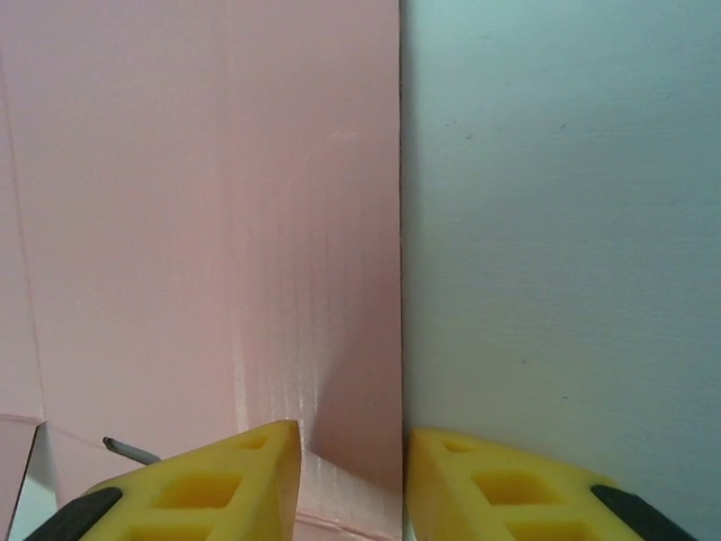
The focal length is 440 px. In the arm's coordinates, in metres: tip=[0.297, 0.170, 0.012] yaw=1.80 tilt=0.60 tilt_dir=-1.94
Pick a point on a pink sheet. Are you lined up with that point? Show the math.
Pink sheet: at (202, 225)
Where the gripper would land if it went straight down: (367, 437)
Offset right in the image ≈ -0.042 m
Offset up in the image ≈ 0.045 m
Image right, in the arm's axes = (cos(yaw), sin(yaw)) = (cos(1.80), sin(1.80)) = (-0.227, 0.974)
Image up, in the arm's axes = (-sin(yaw), cos(yaw)) = (-0.974, -0.227)
Move = offset right × image right + offset up × image up = -0.042 × (-0.227, 0.974) + 0.045 × (-0.974, -0.227) = (-0.034, -0.051) m
Goal = tip + move = (0.297, 0.170) + (-0.034, -0.051) = (0.263, 0.119) m
Distance to move = √((-0.034)² + (-0.051)²) = 0.061 m
Lined up (within 0.02 m)? 0.061 ≥ 0.02, so no
